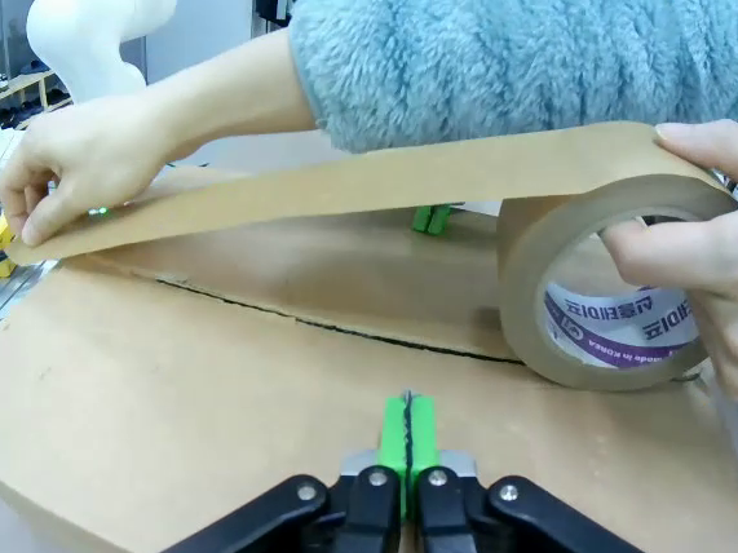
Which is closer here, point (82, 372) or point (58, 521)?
point (58, 521)

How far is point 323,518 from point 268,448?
0.177 ft

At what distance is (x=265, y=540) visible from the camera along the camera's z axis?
82mm

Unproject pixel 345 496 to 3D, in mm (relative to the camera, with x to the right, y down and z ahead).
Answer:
(-6, 50, 97)

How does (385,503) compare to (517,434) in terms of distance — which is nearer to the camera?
(385,503)

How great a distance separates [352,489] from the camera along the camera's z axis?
9.6cm

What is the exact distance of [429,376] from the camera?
0.567ft

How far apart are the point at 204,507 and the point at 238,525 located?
1.81 inches

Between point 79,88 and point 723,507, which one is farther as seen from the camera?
point 79,88

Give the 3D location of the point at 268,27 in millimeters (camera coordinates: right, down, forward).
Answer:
(-875, -2140, 3513)

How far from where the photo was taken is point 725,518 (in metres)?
0.119

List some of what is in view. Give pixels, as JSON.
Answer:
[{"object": "brown tape roll", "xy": [611, 318]}]

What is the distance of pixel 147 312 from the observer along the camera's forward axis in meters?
0.182

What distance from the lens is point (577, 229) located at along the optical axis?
0.523ft

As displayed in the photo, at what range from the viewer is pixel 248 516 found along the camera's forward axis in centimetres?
8.4

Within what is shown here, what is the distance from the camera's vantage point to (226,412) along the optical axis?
0.484ft

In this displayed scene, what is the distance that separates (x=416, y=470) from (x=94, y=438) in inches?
4.21
